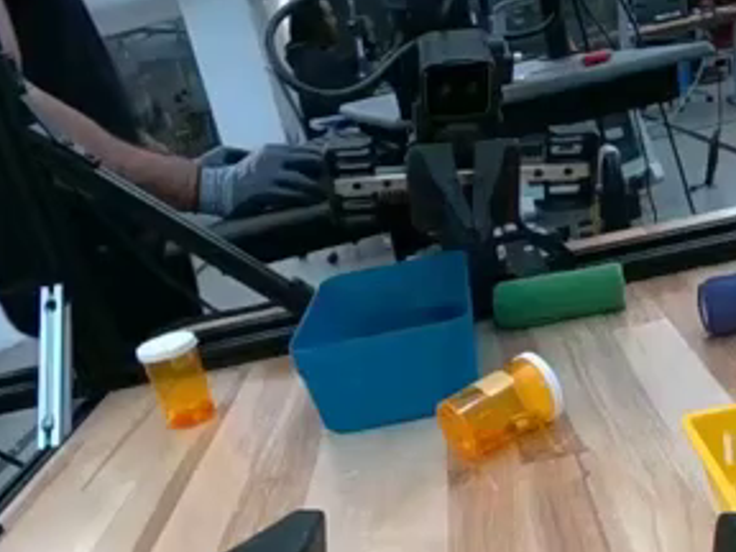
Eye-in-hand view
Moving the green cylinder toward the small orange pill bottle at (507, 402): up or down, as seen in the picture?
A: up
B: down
B
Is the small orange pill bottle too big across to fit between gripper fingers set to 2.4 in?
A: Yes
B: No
B
